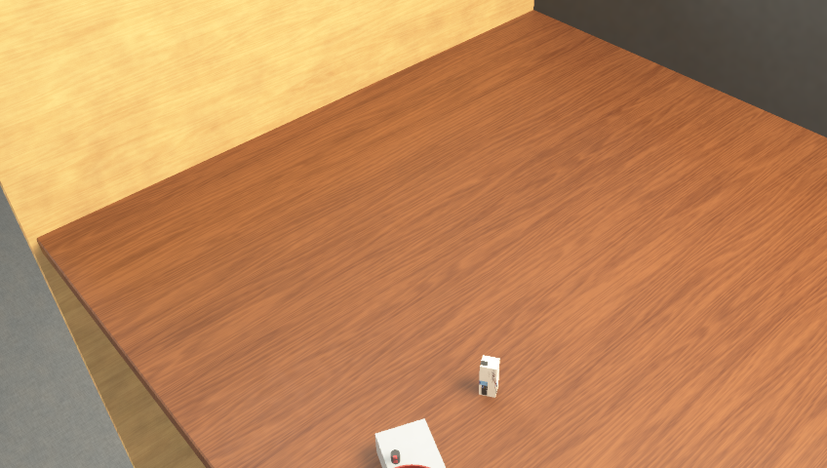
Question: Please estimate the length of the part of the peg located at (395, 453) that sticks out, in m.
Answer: 0.012

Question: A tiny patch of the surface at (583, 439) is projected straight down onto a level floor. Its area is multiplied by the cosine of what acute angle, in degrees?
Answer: 0

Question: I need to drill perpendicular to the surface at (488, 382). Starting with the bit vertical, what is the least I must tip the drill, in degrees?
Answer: 90

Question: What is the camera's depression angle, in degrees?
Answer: 41

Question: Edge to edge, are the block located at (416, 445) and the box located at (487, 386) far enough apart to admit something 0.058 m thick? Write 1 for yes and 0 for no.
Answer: 1

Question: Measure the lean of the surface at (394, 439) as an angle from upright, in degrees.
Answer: 90

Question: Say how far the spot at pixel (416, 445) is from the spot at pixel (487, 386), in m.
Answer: 0.117

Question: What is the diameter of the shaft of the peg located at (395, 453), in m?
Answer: 0.010

